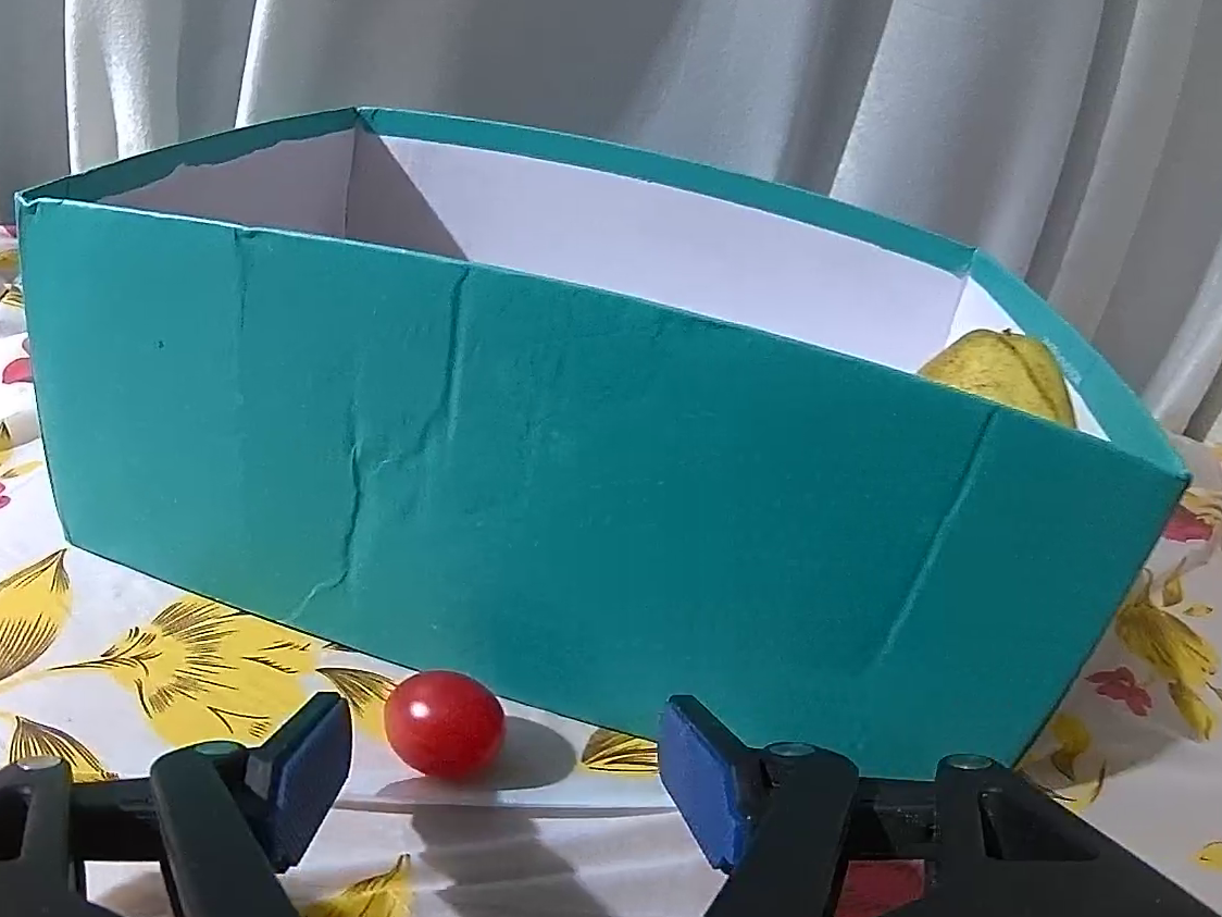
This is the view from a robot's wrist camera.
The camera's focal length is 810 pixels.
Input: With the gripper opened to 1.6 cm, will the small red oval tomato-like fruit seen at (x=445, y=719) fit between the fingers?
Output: No
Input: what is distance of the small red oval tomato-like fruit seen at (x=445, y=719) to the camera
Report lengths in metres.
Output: Maybe 0.173 m.
